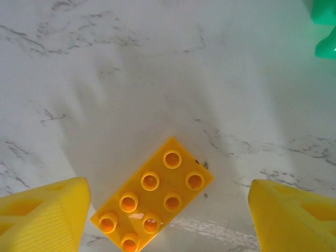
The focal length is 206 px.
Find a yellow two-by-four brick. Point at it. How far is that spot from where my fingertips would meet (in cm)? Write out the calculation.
Where the fingertips would meet: pixel (169, 189), depth ≈ 9.5 cm
Yellow two-by-four brick: pixel (152, 202), depth ≈ 10.9 cm
Ahead = object depth − fingertip depth = 10.9 − 9.5 = 1.4 cm
Right of the fingertips ≈ -0.9 cm
Down from the fingertips ≈ 1.1 cm
Distance = √(ahead² + right² + down²) = √(1.4² + (-0.9)² + 1.1²) = 2.0 cm
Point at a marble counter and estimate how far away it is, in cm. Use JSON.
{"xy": [157, 68], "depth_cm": 11.3}
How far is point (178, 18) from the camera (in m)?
0.111
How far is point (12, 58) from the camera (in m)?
0.114
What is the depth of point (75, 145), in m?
0.117
